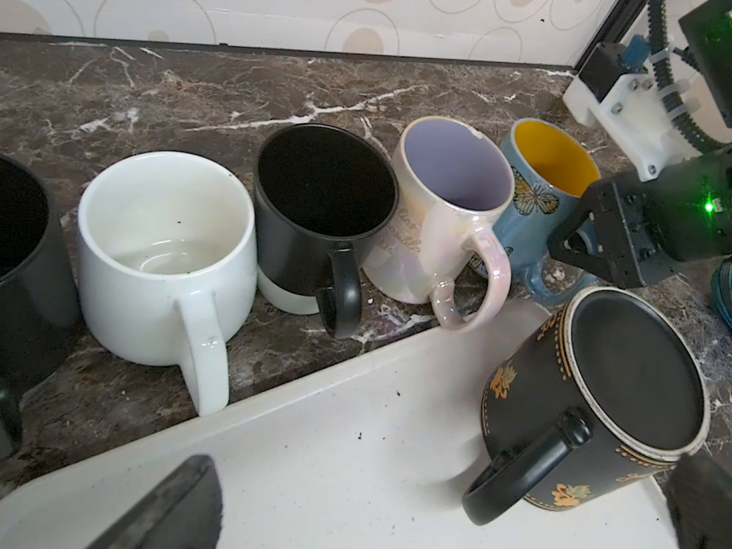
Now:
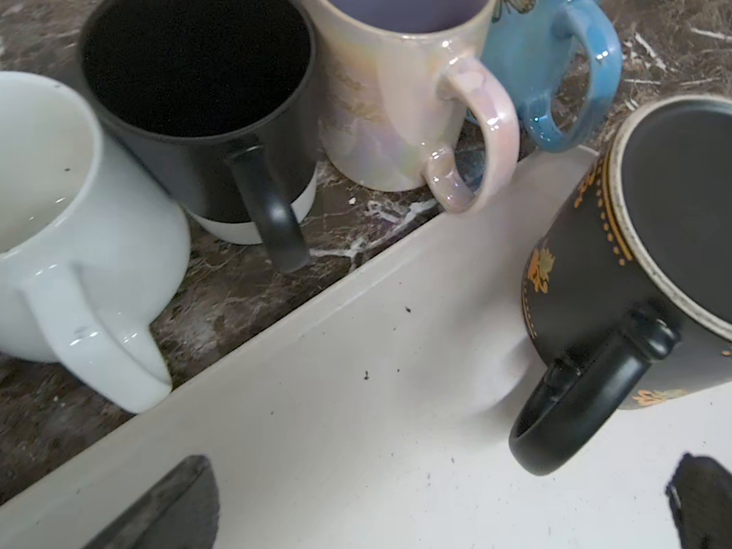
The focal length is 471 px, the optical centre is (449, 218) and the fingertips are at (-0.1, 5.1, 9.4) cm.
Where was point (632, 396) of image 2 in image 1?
[553, 485]
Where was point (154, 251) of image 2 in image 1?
[239, 299]
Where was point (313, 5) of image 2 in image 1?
[401, 169]
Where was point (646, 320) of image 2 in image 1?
[573, 418]
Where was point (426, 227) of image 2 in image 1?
[423, 335]
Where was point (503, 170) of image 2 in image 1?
[494, 307]
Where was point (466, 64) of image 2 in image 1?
[485, 234]
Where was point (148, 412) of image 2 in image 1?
[203, 418]
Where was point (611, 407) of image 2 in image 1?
[541, 476]
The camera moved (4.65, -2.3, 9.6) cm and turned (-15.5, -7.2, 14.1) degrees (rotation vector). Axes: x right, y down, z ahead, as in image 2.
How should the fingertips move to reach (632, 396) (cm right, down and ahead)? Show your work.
Same point in image 1: (553, 485)
Lens distortion: small, but non-square pixels can throw off triangulation
Estimated depth ≈ 21.9 cm
Right of the camera ≈ 8.5 cm
Down from the camera ≈ 7.7 cm
Offset = (right, down, depth) − fingertips = (8.5, 7.7, 21.9) − (-0.1, 5.1, 9.4) = (8.6, 2.6, 12.5) cm
Between the fingers? no
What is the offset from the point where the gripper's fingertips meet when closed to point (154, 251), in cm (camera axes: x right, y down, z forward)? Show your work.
Same point in image 1: (239, 299)
Lens distortion: small
Corrected for the turn = (239, 299) rotated by (15.5, 7.2, -14.1) degrees = (319, 210)
Parallax in x = 319 − 154 = 165 px
Pixels from centre = 319 − 449 = -130 px
Depth = (focal length × move right − pixels from centre × move ahead) / parallax = (471 × 4.65 − (-130) × 9.6) / 165 = (2190.15 − (-1248)) / 165 = 3438.15 / 165 = 20.8 cm
Right of the camera = (x − centre x) × depth / focal length = (154 − 449) × 20.8 / 471 = -13.0 cm
Down from the camera = (y − centre y) × depth / focal length = (251 − 218) × 20.8 / 471 = 1.5 cm
Offset = (right, down, depth) − fingertips = (-13.0, 1.5, 20.8) − (-0.1, 5.1, 9.4) = (-12.9, -3.6, 11.4) cm
Between the fingers? no
